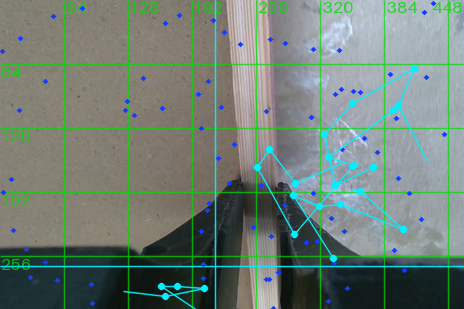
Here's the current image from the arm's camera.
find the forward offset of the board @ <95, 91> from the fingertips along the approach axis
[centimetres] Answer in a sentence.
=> Projected onto the approach axis, the distance from the fingertips to the board @ <95, 91> comes to 4 cm.
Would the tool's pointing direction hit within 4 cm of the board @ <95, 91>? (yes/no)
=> no
